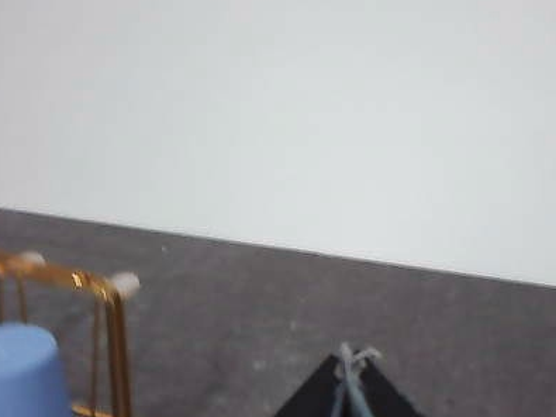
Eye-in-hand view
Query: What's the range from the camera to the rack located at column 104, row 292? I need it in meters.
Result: About 0.402 meters.
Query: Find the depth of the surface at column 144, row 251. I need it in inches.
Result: About 32.6 inches.
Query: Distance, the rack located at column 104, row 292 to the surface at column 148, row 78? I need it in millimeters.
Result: About 481 millimeters.
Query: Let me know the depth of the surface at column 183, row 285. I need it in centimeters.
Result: About 75.3 centimeters.
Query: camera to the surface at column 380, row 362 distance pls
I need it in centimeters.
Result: About 62.1 centimeters.
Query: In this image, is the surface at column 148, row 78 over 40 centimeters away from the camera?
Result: Yes.
